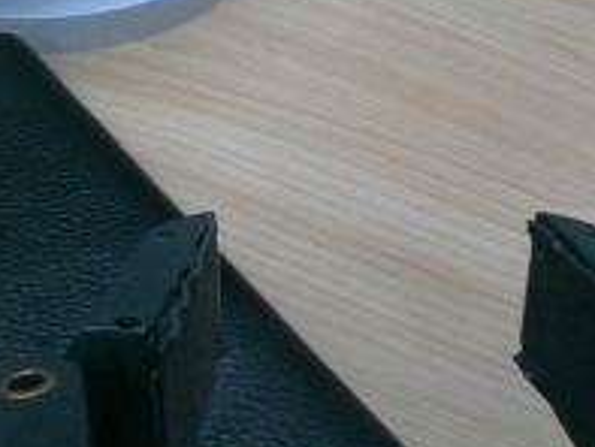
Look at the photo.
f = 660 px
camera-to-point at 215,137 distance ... 22.2 cm
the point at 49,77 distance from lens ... 21.2 cm
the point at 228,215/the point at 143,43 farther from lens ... the point at 143,43
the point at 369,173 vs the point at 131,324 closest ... the point at 131,324
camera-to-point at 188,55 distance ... 25.2 cm
